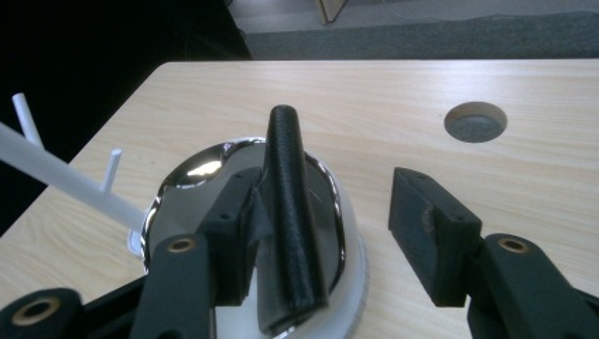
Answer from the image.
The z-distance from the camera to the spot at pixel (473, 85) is 30cm.
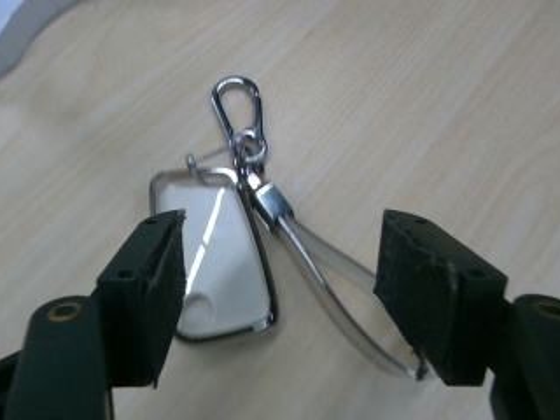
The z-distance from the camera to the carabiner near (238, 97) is 18cm.
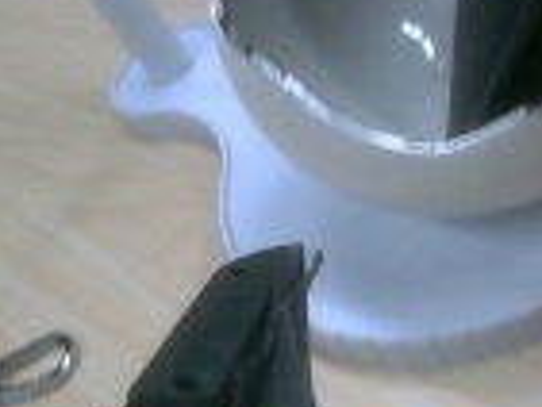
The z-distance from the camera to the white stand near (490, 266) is 23cm.
